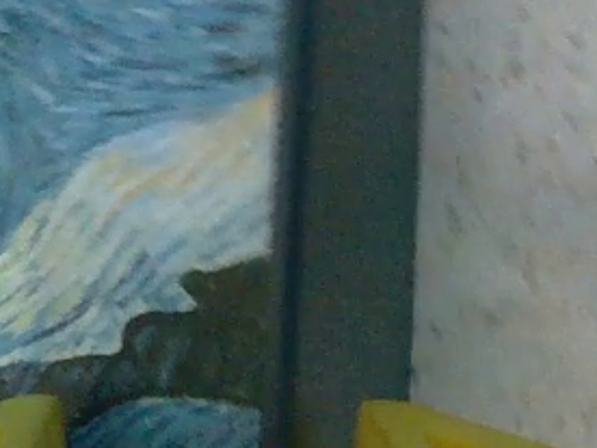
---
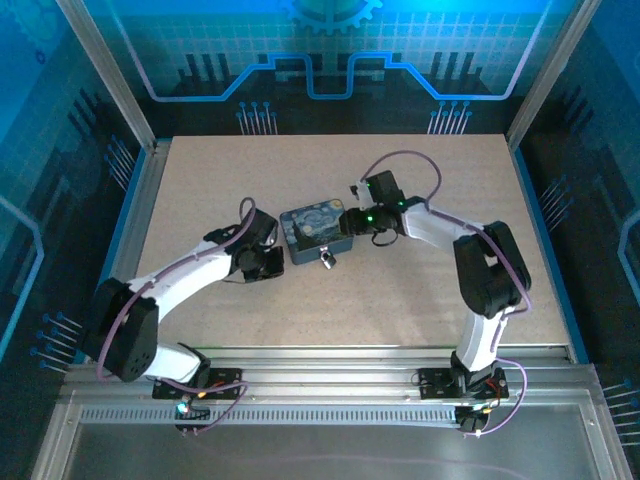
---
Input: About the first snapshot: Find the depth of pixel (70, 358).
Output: roughly 10.0 cm
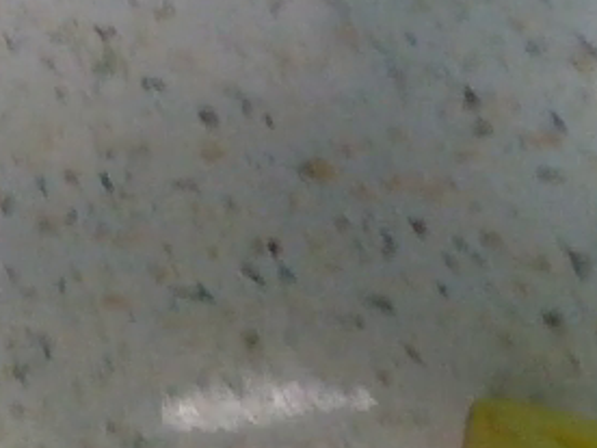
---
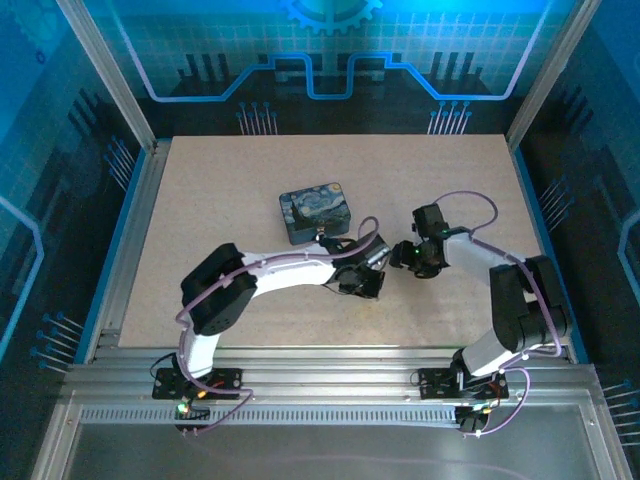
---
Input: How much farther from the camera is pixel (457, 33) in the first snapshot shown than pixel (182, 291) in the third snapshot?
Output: 4.8 cm
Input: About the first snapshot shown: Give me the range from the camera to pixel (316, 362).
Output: roughly 10.1 cm
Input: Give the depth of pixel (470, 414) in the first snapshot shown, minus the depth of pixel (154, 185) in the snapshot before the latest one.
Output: 5.2 cm
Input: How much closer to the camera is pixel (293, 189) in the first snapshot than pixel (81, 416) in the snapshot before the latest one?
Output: 2.3 cm
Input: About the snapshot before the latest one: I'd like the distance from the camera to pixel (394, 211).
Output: roughly 9.9 cm
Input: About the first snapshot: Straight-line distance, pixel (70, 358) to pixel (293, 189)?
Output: roughly 3.4 cm
